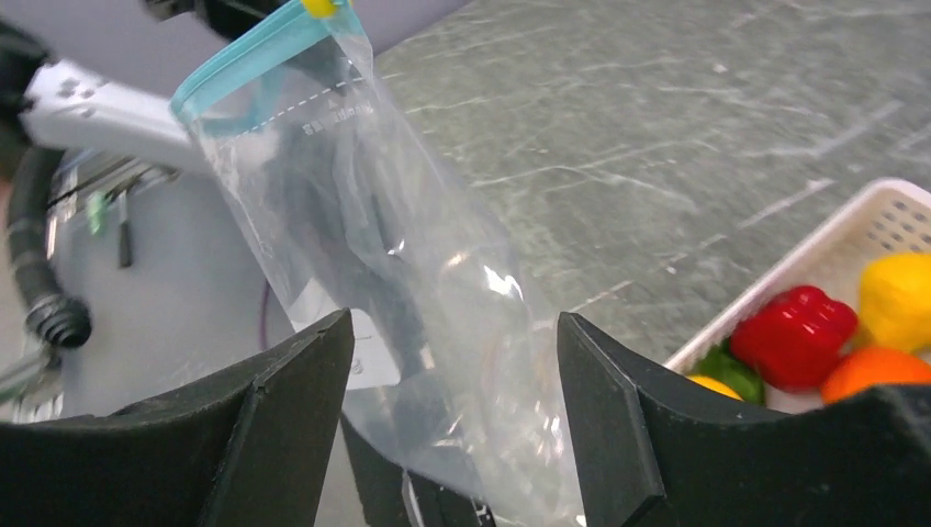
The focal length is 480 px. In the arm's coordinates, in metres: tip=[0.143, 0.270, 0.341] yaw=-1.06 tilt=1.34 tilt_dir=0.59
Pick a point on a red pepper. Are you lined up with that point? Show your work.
Red pepper: at (789, 339)
Spot straight below the gripper: (577, 434)
Error right in the image ~ 0.168 m
Error up in the image ~ 0.053 m
Image right, in the arm's axes = (cos(yaw), sin(yaw)) = (cos(-1.06), sin(-1.06)) = (0.489, -0.872)
Image up, in the arm's axes = (-sin(yaw), cos(yaw)) = (0.872, 0.489)
Move = error right * image right + error up * image up = 0.168 * (0.489, -0.872) + 0.053 * (0.872, 0.489) = (0.128, -0.121) m
Goal = tip + move = (0.143, 0.270) + (0.128, -0.121) = (0.271, 0.149) m
Length of the move = sqrt(0.128**2 + (-0.121)**2) = 0.176 m
Lined up (within 0.02 m)? 0.176 >= 0.02, so no
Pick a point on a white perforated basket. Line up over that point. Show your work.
White perforated basket: at (881, 225)
Spot straight below the gripper: (577, 434)
Error right in the image ~ 0.268 m
Error up in the image ~ 0.151 m
Image right, in the arm's axes = (cos(yaw), sin(yaw)) = (cos(-1.06), sin(-1.06)) = (0.489, -0.872)
Image up, in the arm's axes = (-sin(yaw), cos(yaw)) = (0.872, 0.489)
Move = error right * image right + error up * image up = 0.268 * (0.489, -0.872) + 0.151 * (0.872, 0.489) = (0.263, -0.160) m
Goal = tip + move = (0.143, 0.270) + (0.263, -0.160) = (0.406, 0.110) m
Length of the move = sqrt(0.263**2 + (-0.160)**2) = 0.308 m
Lined up to begin with (within 0.02 m)? 0.308 >= 0.02, so no
